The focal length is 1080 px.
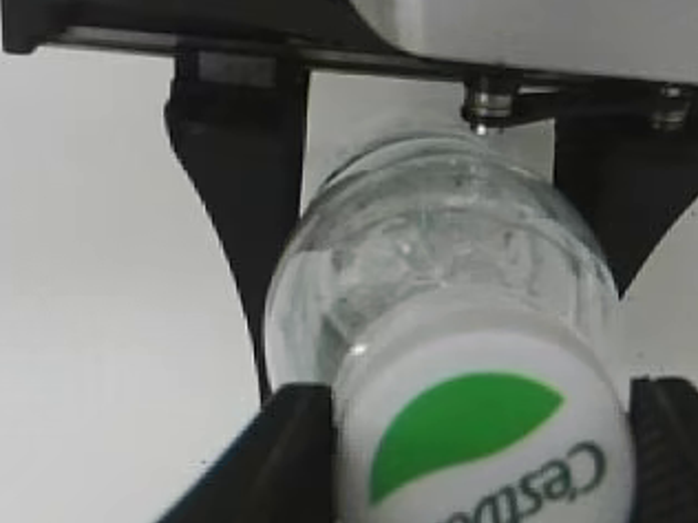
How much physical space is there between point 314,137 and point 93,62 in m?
0.056

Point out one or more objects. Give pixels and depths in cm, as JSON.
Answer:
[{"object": "cap", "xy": [482, 499], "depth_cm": 10.8}]

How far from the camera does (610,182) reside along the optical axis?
20.6 centimetres

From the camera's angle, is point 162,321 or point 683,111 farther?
point 162,321

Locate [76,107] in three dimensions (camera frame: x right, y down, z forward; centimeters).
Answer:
(-6.6, -3.8, 27.7)

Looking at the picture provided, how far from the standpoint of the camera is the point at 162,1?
198 mm

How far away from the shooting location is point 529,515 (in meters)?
0.108

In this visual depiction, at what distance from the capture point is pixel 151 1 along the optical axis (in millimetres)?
198

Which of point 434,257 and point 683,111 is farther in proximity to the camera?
point 683,111

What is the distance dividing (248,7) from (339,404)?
10.0cm

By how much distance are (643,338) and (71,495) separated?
15.4cm

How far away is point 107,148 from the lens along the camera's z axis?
0.278 meters

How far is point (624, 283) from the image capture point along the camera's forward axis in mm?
218

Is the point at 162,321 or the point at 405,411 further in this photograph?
the point at 162,321

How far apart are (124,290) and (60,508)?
0.195 feet

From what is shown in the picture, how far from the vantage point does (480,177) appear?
0.559ft

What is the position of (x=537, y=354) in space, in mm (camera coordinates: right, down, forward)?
(19, 9, 107)

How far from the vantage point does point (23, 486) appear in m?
0.293
